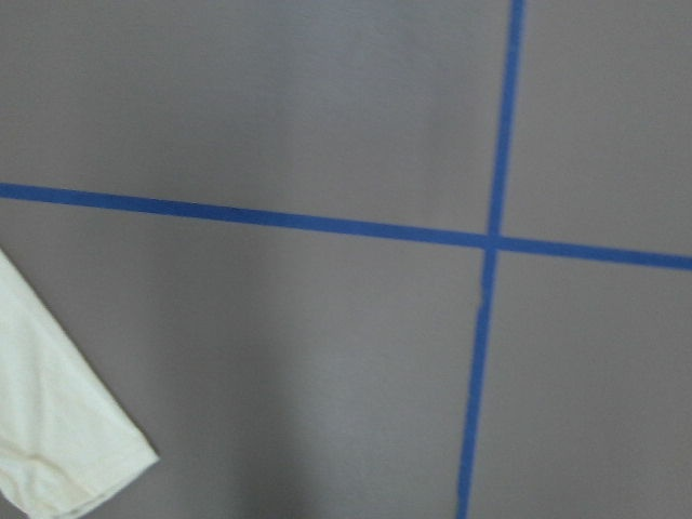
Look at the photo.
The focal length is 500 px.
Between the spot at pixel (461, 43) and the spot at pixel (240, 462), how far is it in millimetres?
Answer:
approximately 330 mm
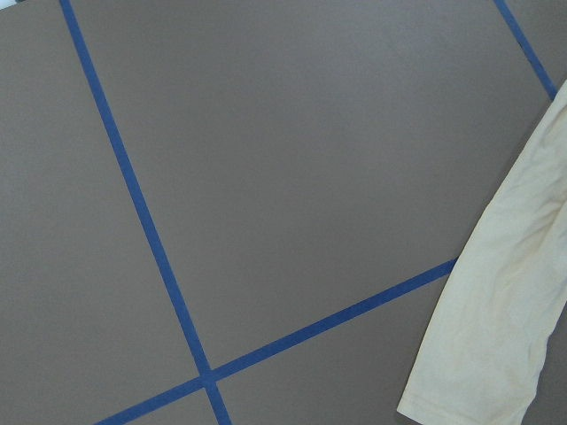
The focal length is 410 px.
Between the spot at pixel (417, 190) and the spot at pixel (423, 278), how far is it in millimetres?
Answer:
approximately 79 mm
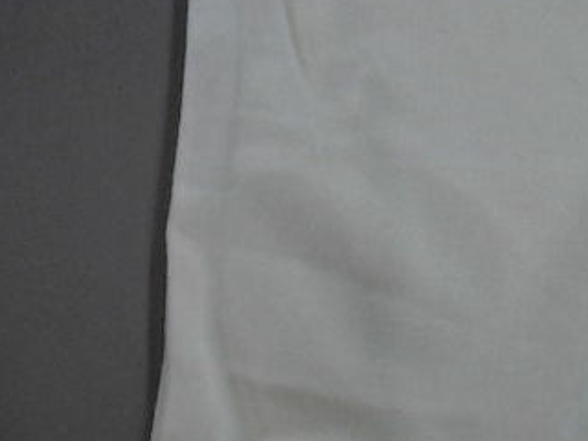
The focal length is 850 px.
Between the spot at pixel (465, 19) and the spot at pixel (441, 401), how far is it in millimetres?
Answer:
approximately 74 mm
